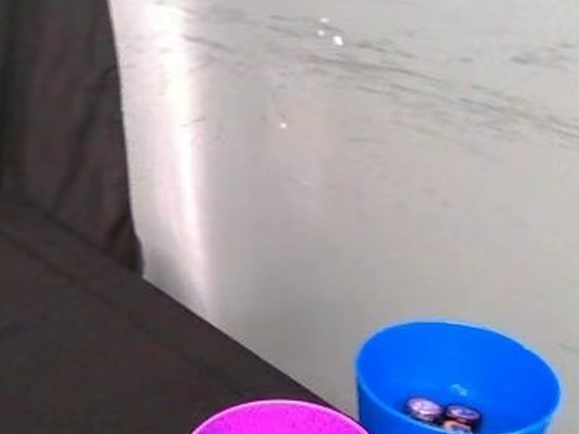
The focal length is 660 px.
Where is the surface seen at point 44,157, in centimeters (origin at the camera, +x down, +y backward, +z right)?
(-7.9, -85.3, -32.5)

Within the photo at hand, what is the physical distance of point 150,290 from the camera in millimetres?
596

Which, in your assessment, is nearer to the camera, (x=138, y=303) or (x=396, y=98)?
(x=138, y=303)

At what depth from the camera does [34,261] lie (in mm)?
639

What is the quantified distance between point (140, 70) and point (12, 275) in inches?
21.34

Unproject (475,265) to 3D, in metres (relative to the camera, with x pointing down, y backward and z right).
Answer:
(0.050, -0.673, 0.185)

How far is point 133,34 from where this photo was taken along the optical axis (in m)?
1.052

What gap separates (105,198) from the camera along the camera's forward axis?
88.1 centimetres

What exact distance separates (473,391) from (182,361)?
30.3cm

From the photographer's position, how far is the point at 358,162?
0.758 meters

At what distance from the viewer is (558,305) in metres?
0.615

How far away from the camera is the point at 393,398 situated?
240 millimetres

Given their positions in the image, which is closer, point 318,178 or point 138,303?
point 138,303

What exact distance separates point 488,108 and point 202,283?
0.621 metres

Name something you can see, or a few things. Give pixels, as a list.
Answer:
- blue cup (458, 433)

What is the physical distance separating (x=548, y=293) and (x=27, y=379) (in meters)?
0.463

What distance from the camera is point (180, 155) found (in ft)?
3.420

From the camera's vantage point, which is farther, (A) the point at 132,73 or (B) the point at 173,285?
(B) the point at 173,285
